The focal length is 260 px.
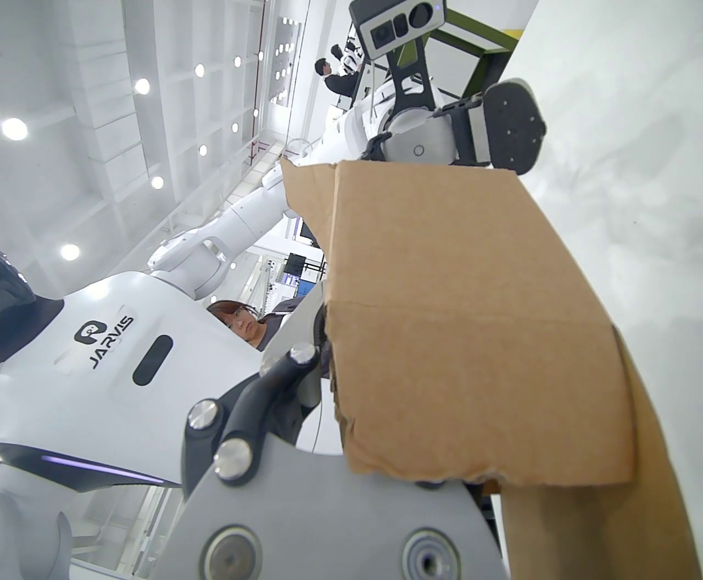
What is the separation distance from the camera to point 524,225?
0.284ft

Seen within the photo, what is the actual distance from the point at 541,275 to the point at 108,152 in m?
5.479

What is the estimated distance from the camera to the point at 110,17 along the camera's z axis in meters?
3.052

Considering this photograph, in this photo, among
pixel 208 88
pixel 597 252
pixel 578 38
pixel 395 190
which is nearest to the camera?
pixel 395 190

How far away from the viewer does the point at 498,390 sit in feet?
0.191

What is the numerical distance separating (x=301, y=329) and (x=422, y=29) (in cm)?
23.9

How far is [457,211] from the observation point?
92 millimetres

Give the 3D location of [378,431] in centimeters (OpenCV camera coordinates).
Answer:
(0.8, 3.4, 5.6)

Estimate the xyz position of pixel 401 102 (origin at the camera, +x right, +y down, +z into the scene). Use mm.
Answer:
(61, -179, 256)

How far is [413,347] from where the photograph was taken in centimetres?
6.3

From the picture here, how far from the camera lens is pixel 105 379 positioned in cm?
28.2

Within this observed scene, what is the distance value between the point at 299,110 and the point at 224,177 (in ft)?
8.197

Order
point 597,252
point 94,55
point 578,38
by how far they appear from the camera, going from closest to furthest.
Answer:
point 597,252
point 578,38
point 94,55

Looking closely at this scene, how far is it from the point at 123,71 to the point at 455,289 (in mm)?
5681

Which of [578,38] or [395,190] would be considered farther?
[578,38]

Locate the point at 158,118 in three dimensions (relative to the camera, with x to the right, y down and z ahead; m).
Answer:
(-3.094, -2.709, 4.226)

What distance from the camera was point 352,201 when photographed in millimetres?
95

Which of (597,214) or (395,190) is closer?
(395,190)

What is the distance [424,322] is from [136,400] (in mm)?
379

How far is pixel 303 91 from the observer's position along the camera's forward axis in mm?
6144

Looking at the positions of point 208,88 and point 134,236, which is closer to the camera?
point 134,236

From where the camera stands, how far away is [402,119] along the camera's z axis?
0.235 metres

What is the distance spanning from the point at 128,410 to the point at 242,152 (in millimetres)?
7479
